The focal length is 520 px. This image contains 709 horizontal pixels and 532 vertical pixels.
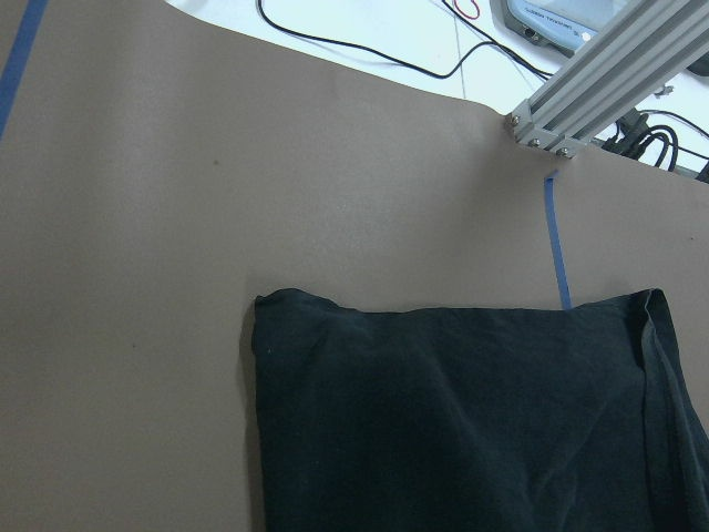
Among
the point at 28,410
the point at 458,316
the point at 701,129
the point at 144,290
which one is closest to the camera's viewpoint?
the point at 28,410

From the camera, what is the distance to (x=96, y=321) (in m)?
0.264

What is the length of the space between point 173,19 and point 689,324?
0.497m

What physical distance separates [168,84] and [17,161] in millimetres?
104

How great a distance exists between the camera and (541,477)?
330mm

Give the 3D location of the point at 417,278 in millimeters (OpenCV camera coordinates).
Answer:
(43, 7, 360)

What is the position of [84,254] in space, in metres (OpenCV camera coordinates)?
(-0.144, -0.008, 0.275)

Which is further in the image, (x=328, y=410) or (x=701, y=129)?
(x=701, y=129)

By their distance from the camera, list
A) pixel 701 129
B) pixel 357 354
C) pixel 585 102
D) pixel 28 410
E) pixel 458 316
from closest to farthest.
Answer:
1. pixel 28 410
2. pixel 357 354
3. pixel 458 316
4. pixel 585 102
5. pixel 701 129

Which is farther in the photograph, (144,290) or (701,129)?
(701,129)

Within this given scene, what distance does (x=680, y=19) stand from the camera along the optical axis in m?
0.338

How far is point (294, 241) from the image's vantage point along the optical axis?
331mm

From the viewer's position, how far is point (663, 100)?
806 millimetres

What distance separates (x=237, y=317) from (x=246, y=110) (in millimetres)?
147

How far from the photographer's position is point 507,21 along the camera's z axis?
2.333 ft

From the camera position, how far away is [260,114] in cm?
35.6

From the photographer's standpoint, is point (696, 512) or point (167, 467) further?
point (696, 512)

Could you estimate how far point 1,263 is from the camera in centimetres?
25.7

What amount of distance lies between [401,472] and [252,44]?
12.16 inches

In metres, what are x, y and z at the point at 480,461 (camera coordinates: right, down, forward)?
(0.075, 0.115, 0.309)

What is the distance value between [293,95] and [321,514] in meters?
0.276

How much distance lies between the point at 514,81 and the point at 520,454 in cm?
51.1

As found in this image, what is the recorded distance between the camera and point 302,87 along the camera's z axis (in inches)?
14.99
